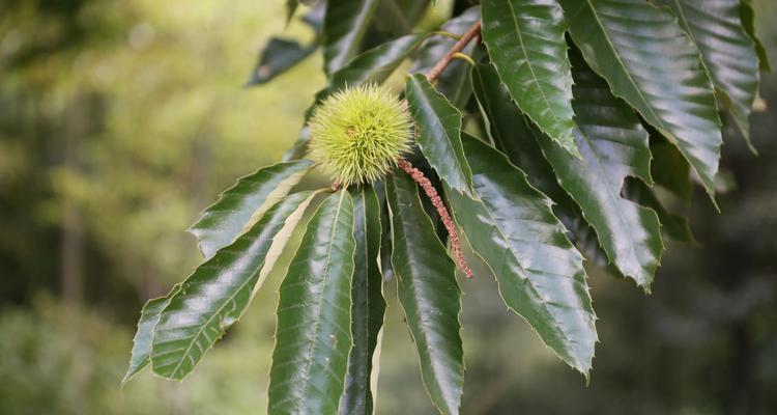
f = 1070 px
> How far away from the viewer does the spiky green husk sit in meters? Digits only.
0.59
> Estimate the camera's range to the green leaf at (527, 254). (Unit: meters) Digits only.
0.55
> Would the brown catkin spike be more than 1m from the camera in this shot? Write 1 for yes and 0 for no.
0
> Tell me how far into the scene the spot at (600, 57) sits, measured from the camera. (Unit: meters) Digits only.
0.60
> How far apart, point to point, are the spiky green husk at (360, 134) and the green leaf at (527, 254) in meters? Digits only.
0.12
